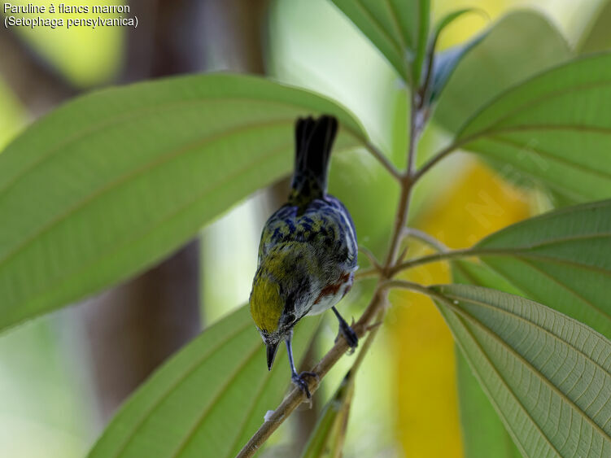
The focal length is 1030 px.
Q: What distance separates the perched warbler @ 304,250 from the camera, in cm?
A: 22.5 centimeters
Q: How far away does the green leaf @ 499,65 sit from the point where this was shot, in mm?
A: 288 millimeters
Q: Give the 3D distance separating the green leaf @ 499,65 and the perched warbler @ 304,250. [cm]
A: 9.5 centimeters
